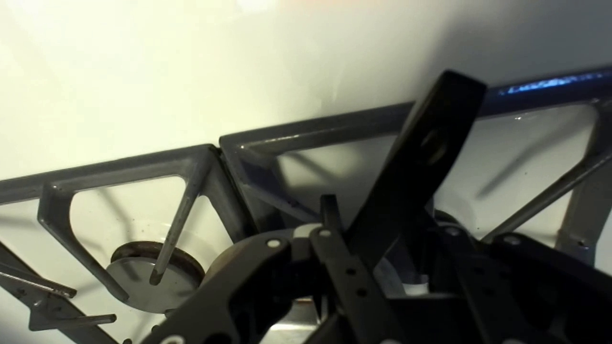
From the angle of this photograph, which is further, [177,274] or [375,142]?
[177,274]

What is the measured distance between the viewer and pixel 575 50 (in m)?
0.169

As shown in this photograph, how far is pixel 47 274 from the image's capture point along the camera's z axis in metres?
0.322

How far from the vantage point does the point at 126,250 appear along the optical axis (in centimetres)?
29.4

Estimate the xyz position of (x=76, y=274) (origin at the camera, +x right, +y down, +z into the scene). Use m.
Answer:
(-0.212, 0.092, 0.320)

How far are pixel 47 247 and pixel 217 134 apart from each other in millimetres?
207

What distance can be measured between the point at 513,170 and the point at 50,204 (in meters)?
0.302

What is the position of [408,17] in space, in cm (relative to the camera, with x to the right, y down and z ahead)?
(4.7, -7.3, 16.4)

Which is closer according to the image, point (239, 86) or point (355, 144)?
point (239, 86)

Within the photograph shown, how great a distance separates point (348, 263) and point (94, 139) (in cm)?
18.2

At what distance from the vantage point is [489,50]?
0.564 feet

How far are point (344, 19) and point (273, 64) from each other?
41 millimetres

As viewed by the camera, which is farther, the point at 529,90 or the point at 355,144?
the point at 355,144

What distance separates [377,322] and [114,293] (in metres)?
0.267

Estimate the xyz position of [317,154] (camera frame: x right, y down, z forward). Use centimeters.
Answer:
(0.6, -1.3, 23.2)

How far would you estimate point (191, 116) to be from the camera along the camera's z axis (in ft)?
0.651

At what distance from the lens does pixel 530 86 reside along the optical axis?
7.08 inches

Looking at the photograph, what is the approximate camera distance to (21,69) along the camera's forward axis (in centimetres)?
18.3

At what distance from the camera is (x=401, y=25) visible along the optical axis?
166mm

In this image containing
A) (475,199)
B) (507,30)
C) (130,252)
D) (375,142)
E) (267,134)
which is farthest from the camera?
(130,252)

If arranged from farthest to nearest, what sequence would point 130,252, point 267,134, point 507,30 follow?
point 130,252 → point 267,134 → point 507,30

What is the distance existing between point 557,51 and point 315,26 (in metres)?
0.118

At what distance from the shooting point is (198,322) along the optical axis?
85 millimetres
